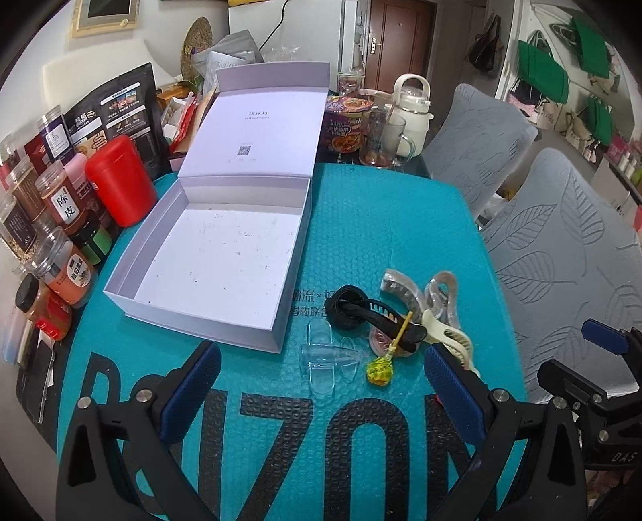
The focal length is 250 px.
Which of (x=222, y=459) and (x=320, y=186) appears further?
(x=320, y=186)

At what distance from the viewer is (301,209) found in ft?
1.192

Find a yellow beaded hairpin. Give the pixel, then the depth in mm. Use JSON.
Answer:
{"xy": [381, 369], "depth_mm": 213}

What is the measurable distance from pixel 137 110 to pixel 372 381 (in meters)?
0.570

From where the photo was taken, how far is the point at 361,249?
1.069 ft

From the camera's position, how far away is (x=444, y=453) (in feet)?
0.574

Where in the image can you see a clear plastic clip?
[323,355]

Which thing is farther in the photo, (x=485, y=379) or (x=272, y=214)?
(x=272, y=214)

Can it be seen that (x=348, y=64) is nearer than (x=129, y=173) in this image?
No

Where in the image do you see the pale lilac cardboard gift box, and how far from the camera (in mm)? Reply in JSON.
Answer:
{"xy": [217, 257], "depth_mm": 309}

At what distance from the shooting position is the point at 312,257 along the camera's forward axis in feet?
1.034

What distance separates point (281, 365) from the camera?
0.769 ft

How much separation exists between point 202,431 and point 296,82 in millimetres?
549

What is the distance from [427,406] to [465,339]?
7.9 cm

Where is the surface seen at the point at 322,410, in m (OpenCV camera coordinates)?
(0.002, 0.134, 0.208)

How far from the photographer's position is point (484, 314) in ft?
0.869

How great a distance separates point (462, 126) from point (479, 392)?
0.863 meters

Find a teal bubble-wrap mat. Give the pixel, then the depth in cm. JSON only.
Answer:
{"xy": [361, 225], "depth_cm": 35.0}

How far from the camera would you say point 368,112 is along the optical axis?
42.0 centimetres

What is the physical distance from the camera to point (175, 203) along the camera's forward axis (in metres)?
0.339

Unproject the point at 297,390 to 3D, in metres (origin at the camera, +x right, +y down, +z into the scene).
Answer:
(-0.021, 0.117, 0.220)
